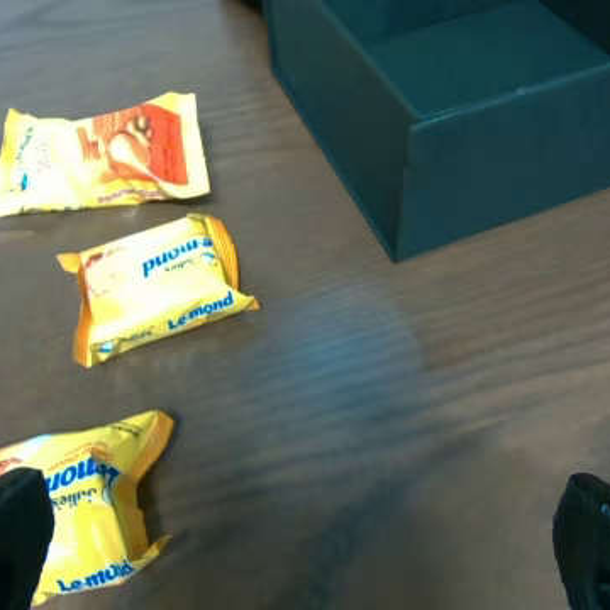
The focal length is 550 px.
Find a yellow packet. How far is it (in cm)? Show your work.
Position in the image: (119, 158)
Edges: (84, 119), (93, 207)
Span in pixels = √((93 − 84)² + (207 − 119)²) = 88 px
Real span ≈ 4.5 cm
Distance = focal length × real span ÷ span in pixels = 550 × 4.5 ÷ 88 = 28.1 cm
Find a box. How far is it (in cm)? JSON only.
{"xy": [488, 107], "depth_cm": 20.3}
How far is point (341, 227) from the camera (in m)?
0.278
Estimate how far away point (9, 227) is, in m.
0.297
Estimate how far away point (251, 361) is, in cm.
23.6
